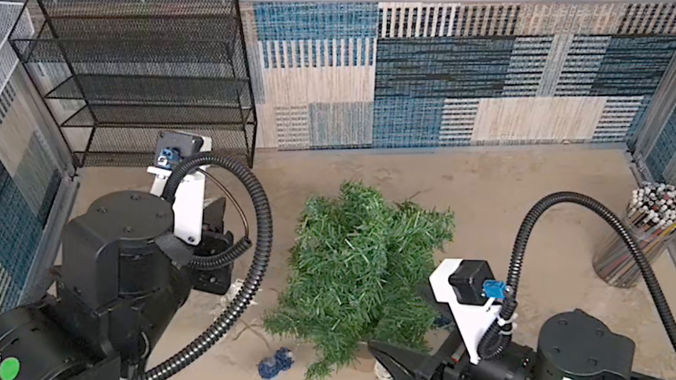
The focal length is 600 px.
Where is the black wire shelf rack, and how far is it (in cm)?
(128, 77), 113.1 cm
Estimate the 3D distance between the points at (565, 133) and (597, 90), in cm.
11.5
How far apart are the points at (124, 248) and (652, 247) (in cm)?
84.3
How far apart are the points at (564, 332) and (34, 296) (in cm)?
39.8
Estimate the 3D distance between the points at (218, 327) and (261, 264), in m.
0.046
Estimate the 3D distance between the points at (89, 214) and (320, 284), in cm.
33.3
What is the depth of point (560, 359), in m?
0.456
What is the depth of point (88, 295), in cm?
38.9
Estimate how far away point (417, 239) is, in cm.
71.4
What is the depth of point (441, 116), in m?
1.222
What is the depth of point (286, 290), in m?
0.736
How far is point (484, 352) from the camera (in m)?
0.527
